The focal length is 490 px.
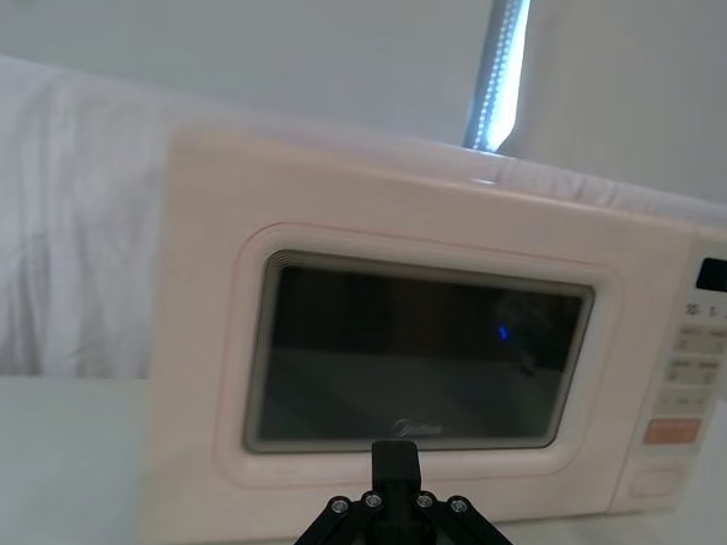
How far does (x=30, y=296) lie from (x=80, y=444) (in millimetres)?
222

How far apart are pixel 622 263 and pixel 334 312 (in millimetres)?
200

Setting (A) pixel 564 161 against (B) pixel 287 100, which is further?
(A) pixel 564 161

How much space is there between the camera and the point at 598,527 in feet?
1.25

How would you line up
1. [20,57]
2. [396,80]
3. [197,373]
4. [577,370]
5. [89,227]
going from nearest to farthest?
[197,373] → [577,370] → [89,227] → [20,57] → [396,80]

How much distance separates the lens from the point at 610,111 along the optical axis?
0.95 meters

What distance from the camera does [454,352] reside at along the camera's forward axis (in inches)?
12.37

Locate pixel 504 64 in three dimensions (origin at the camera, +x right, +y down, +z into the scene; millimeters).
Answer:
(253, -375, 877)

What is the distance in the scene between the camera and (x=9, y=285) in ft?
1.68

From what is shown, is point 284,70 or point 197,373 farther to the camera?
point 284,70

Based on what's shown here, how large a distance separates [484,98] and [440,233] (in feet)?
2.28

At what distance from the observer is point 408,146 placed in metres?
0.62

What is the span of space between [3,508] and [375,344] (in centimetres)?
26.4

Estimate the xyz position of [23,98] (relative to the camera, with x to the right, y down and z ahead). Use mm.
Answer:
(-339, -174, 486)

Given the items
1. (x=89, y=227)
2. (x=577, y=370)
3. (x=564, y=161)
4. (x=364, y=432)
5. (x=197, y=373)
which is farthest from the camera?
(x=564, y=161)

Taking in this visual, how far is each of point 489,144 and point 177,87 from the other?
0.54m

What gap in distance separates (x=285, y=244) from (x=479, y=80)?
2.466 feet

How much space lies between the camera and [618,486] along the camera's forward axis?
38.0 cm

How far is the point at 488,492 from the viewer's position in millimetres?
341

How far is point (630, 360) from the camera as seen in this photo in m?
0.35

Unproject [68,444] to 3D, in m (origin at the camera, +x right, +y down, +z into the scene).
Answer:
(-0.235, 0.137, 0.382)

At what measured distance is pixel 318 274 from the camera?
0.27 meters

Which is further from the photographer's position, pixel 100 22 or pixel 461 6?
pixel 461 6
